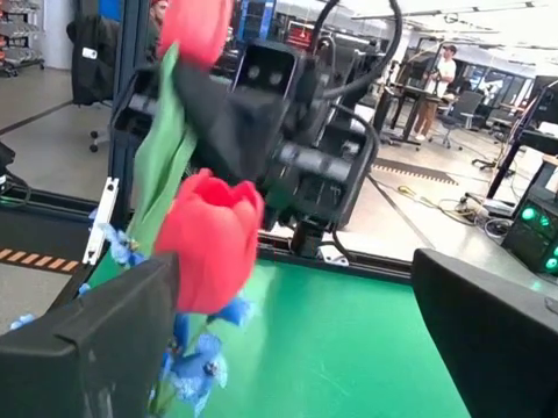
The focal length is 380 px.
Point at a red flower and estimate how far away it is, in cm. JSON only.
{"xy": [198, 19], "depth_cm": 17.1}
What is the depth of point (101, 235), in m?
0.62
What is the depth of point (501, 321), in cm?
7.3
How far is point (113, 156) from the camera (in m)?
0.64
